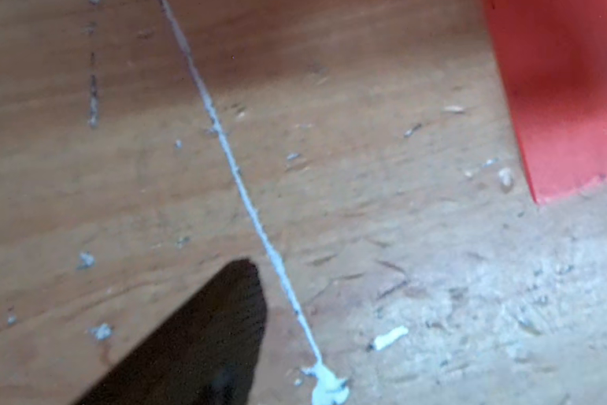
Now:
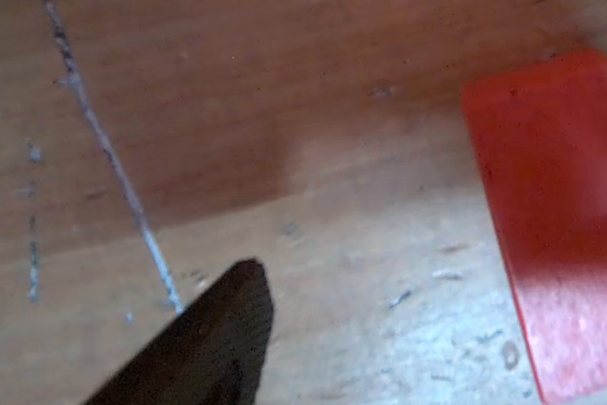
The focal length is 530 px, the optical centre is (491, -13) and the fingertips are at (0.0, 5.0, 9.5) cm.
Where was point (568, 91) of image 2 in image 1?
out of view
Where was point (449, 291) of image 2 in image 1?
[454, 124]
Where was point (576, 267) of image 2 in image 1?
[564, 96]
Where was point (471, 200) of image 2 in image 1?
[474, 45]
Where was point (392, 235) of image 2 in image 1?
[406, 75]
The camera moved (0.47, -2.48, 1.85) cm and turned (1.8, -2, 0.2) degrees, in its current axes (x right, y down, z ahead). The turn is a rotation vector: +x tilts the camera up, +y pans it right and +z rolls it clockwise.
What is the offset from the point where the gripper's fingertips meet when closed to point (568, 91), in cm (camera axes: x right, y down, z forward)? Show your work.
Match in image 1: out of view, so can't triangulate
Estimated depth ≈ 10.0 cm
Right of the camera ≈ 1.5 cm
Down from the camera ≈ 1.8 cm
Offset = (right, down, depth) - fingertips = (1.5, 1.8, 10.0) - (0.0, 5.0, 9.5) = (1.5, -3.2, 0.5) cm
Is that point where the fingertips would close? no
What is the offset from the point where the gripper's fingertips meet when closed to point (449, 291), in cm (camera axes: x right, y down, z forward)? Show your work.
Match in image 1: (454, 124)
Lens distortion: small
Corrected for the turn = (454, 124) rotated by (-1.8, 2, -0.2) degrees = (473, 142)
Disparity in y = 142 - 291 = -149 px
Pixels from centre = 142 - (-13) = 155 px
Depth = (focal length * move down - pixels from centre * move ahead) / disparity = (530 * (-2.48) - 155 * 1.85) / (-149) = (-1314.4 - 286.75) / (-149) = -1601.15 / (-149) = 10.7 cm
Right of the camera ≈ -0.9 cm
Down from the camera ≈ 5.8 cm
Offset = (right, down, depth) - fingertips = (-0.9, 5.8, 10.7) - (0.0, 5.0, 9.5) = (-0.9, 0.8, 1.2) cm
Is that point where the fingertips would close? maybe
